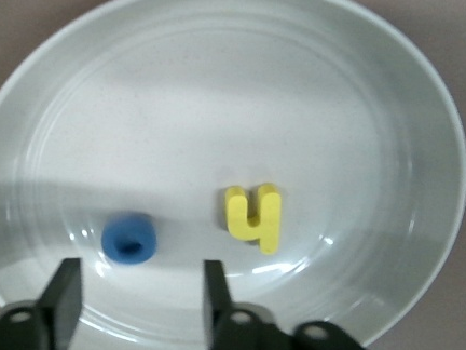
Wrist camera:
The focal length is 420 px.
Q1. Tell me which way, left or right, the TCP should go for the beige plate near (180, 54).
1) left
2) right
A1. 2)

